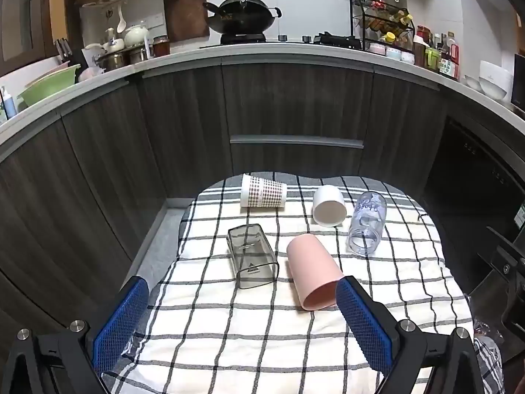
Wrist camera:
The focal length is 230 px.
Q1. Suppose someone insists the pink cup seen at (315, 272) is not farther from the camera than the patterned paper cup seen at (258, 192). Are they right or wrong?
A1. right

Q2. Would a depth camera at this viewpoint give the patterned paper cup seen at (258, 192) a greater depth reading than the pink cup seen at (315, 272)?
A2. yes

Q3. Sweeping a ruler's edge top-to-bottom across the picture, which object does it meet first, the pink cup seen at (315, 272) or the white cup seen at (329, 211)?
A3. the white cup

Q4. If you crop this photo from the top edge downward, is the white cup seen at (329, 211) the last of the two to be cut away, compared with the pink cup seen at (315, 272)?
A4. no

